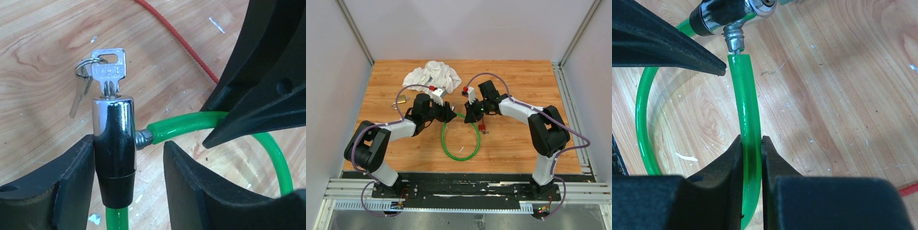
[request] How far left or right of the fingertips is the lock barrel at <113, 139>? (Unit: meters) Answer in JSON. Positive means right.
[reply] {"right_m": -0.008}
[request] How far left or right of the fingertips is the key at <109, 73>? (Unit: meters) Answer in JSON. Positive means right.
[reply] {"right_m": -0.010}
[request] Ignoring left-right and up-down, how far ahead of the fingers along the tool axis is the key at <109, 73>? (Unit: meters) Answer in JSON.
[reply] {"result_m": 0.015}
